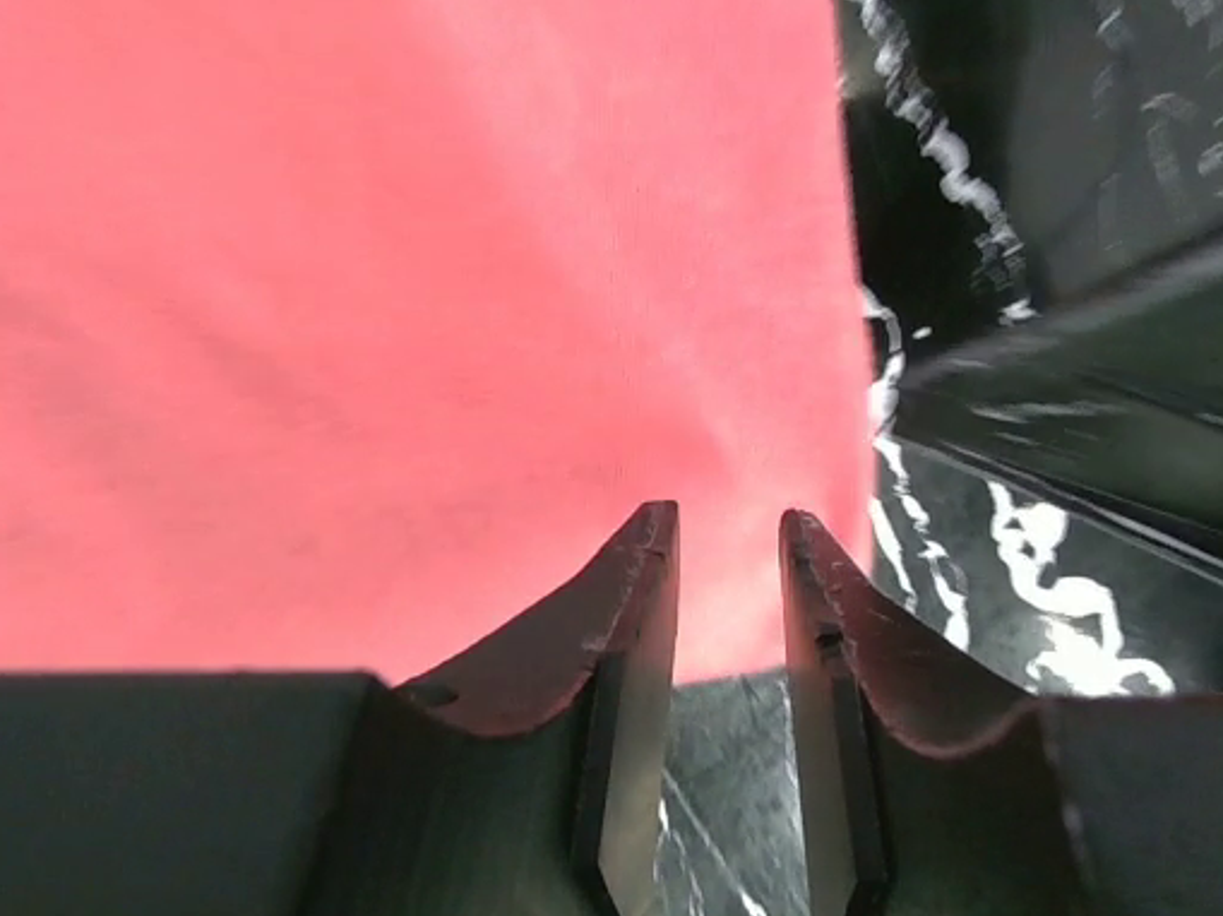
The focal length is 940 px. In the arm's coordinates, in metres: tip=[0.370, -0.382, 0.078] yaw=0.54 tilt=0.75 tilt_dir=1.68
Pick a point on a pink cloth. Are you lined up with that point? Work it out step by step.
Pink cloth: at (409, 212)
Going straight down, the gripper lands at: (657, 471)
Error right in the image ≈ -0.044 m
Error up in the image ≈ 0.050 m
Image right, in the arm's axes = (cos(yaw), sin(yaw)) = (cos(0.54), sin(0.54)) = (0.858, 0.514)
Image up, in the arm's axes = (-sin(yaw), cos(yaw)) = (-0.514, 0.858)
Move = error right · image right + error up · image up = -0.044 · (0.858, 0.514) + 0.050 · (-0.514, 0.858) = (-0.063, 0.020) m
Target = tip + move = (0.370, -0.382) + (-0.063, 0.020) = (0.307, -0.362) m
Distance to move = √((-0.063)² + 0.020²) = 0.066 m
Lined up (within 0.02 m)? 0.066 ≥ 0.02, so no
